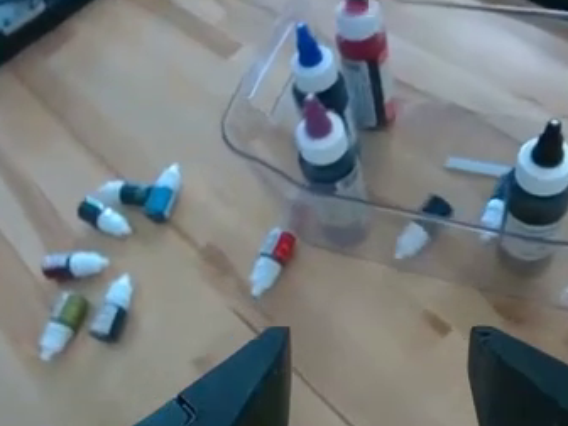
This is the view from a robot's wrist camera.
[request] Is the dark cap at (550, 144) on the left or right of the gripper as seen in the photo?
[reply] Right.
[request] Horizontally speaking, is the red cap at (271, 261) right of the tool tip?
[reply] No.
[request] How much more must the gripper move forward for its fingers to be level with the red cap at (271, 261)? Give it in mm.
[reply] 253 millimeters.
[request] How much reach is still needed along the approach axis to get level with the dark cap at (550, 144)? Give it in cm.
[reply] 17.1 centimeters.
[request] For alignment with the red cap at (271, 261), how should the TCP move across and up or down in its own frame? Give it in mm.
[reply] Left 57 millimeters / down 73 millimeters.
